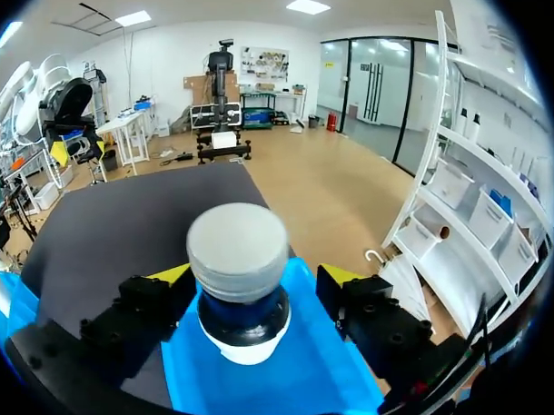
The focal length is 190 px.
1. Of the two, the spot at pixel (301, 262) and the spot at pixel (414, 281), which is closest to the camera? Tell me briefly.
The closer one is the spot at pixel (301, 262).
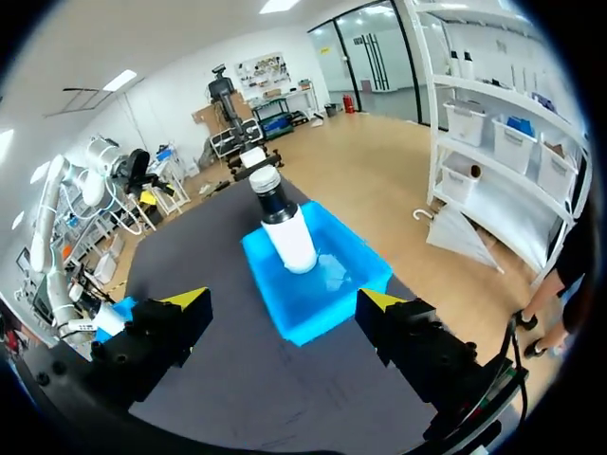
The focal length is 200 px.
2. Of the two, the spot at pixel (213, 288) and the spot at pixel (248, 323), which is closest to the camera? Tell me briefly.
The closer one is the spot at pixel (248, 323).
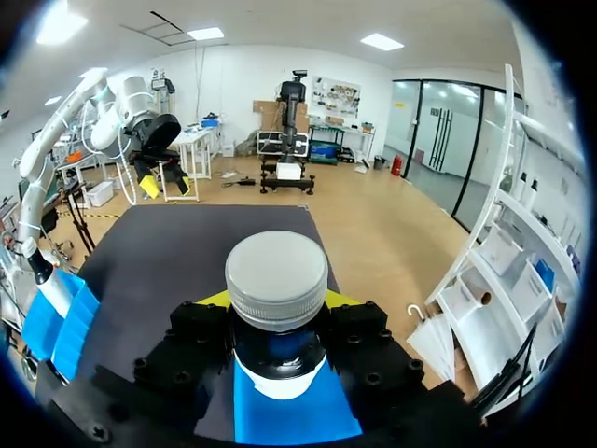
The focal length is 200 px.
3. Of the two, the spot at pixel (129, 265) and the spot at pixel (437, 324), which is closest to the camera? Tell me briefly.
The closer one is the spot at pixel (129, 265).
